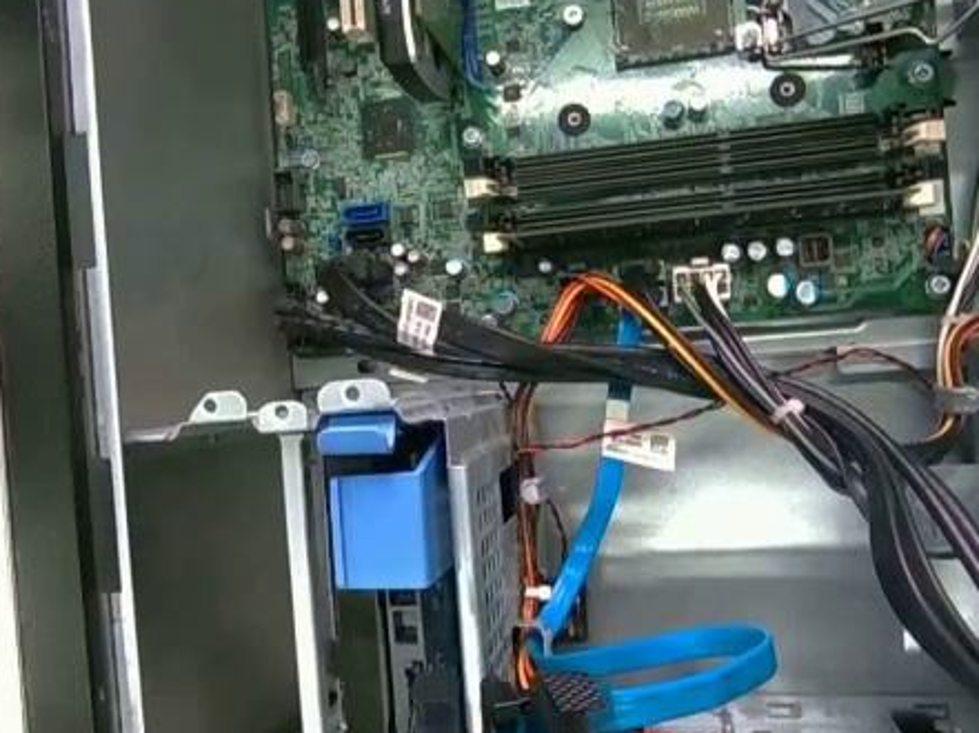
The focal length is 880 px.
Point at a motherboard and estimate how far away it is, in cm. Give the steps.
Pixel: (551, 72)
Opposite edges: (274, 83), (947, 75)
Size in pixels = sqrt((947 - 274)^2 + (83 - 75)^2) = 673 px
Real size ≈ 24.7 cm
Depth = focal length * real size / size in pixels = 880 * 24.7 / 673 = 32.3 cm
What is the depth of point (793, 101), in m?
0.309
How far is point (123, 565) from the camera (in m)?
0.206
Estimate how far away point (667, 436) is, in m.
0.284
